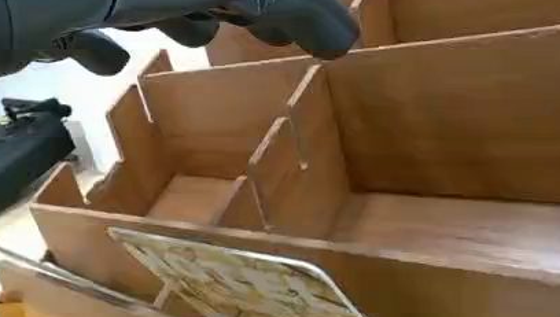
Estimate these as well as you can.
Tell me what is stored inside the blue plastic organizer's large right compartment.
The organizer is brown wood, and that compartment looks empty.
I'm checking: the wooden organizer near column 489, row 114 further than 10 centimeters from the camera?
Yep
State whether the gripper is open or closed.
Unclear; its fingers are only partly visible
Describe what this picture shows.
Black gripper fingers hover over a brown wooden organizer with empty compartments, with a pale patterned flat item in front of it and a black object off to the left.
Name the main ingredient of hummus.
Chickpeas
